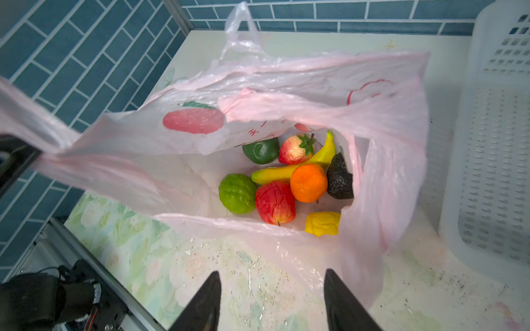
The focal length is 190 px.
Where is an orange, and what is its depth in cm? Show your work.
Position in the image: (308, 178)
Opposite edges: (290, 187), (327, 179)
Span in pixels = sqrt((327 - 290)^2 + (187 - 179)^2) = 38 px
Real span: about 5.4 cm
Distance = focal length * real span / span in pixels = 190 * 5.4 / 38 = 27.0 cm
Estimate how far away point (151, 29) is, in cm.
62.2
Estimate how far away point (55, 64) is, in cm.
46.9
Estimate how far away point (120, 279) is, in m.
0.41
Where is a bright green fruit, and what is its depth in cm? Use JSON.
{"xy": [238, 189], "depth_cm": 31.0}
